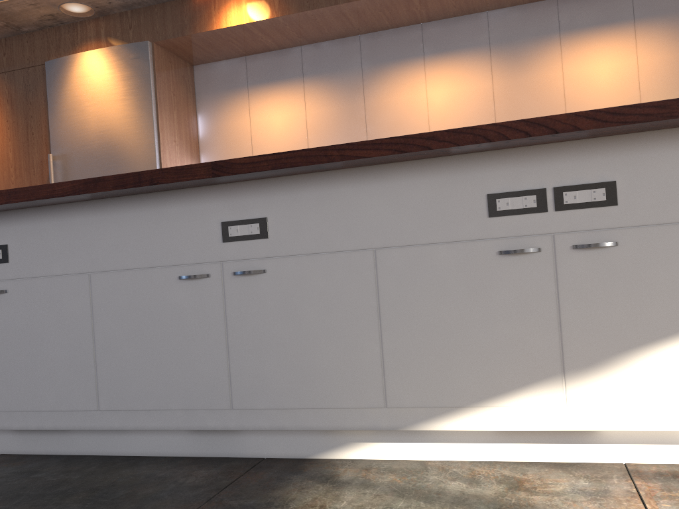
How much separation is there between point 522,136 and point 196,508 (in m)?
1.30

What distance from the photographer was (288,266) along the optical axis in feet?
6.08

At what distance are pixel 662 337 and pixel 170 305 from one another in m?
1.50

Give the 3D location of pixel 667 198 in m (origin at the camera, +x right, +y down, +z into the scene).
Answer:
(0.81, -0.18, 1.56)

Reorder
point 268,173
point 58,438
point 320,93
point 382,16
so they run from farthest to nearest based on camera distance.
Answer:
point 320,93, point 382,16, point 58,438, point 268,173

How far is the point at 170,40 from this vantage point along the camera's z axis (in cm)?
440

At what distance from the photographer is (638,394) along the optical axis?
5.20ft

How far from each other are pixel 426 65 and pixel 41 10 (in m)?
2.90

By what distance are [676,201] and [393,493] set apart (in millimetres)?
1076

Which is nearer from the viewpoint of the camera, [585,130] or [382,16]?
[585,130]

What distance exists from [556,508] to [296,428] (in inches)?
32.2

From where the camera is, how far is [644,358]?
1581mm

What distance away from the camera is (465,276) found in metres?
1.71

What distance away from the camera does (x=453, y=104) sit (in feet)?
14.3

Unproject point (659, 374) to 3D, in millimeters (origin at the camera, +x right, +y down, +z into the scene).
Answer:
(789, 286, 1571)

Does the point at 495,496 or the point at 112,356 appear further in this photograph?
the point at 112,356

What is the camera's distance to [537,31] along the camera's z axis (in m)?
4.19

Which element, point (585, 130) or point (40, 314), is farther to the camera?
point (40, 314)

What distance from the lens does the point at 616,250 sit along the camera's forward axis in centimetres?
160

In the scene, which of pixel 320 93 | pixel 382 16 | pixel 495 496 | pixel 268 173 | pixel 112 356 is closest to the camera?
pixel 495 496

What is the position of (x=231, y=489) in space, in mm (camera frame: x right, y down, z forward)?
(-377, 632, 1669)

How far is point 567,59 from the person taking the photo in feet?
13.6

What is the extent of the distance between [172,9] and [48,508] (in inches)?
150
